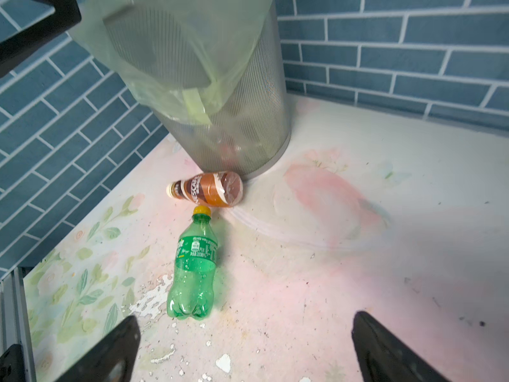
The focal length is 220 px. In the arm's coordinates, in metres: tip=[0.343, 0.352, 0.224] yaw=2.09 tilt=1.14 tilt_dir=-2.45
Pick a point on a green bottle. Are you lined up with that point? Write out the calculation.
Green bottle: at (194, 265)
Where the gripper would land, going straight down: (301, 355)
Gap right in the picture ≈ -0.124 m
Gap up in the picture ≈ 0.098 m
Picture right, in the arm's axes = (cos(yaw), sin(yaw)) = (cos(2.09), sin(2.09)) = (-0.496, 0.868)
Picture up, in the arm's axes = (-sin(yaw), cos(yaw)) = (-0.868, -0.496)
Move = gap right × picture right + gap up × picture up = -0.124 × (-0.496, 0.868) + 0.098 × (-0.868, -0.496) = (-0.024, -0.156) m
New position = tip + move = (0.343, 0.352) + (-0.024, -0.156) = (0.319, 0.196) m
Length of the move = √((-0.024)² + (-0.156)²) = 0.158 m
Lined up (within 0.02 m)? 0.158 ≥ 0.02, so no
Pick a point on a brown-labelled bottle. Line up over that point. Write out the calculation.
Brown-labelled bottle: at (210, 189)
Where the gripper would land, going straight down: (301, 355)
Gap right in the picture ≈ -0.108 m
Gap up in the picture ≈ 0.216 m
Picture right, in the arm's axes = (cos(yaw), sin(yaw)) = (cos(2.09), sin(2.09)) = (-0.496, 0.868)
Picture up, in the arm's axes = (-sin(yaw), cos(yaw)) = (-0.868, -0.496)
Move = gap right × picture right + gap up × picture up = -0.108 × (-0.496, 0.868) + 0.216 × (-0.868, -0.496) = (-0.134, -0.201) m
New position = tip + move = (0.343, 0.352) + (-0.134, -0.201) = (0.209, 0.151) m
Length of the move = √((-0.134)² + (-0.201)²) = 0.242 m
Lined up before the move (within 0.02 m)? 0.242 ≥ 0.02, so no
